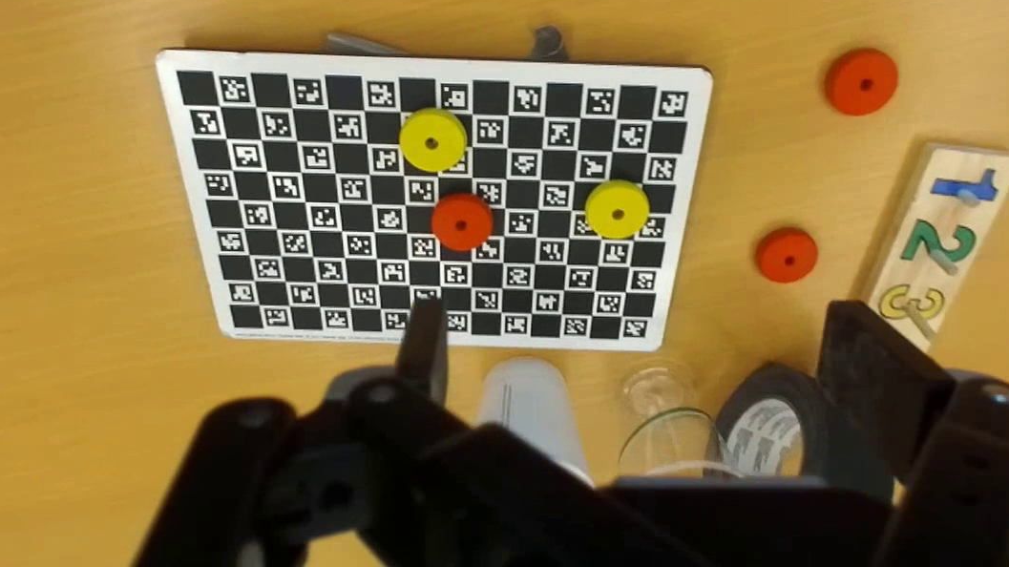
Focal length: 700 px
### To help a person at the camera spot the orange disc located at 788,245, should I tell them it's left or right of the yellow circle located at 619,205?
Right.

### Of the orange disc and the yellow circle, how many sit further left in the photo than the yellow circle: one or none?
None.

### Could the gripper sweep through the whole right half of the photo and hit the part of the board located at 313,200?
No.

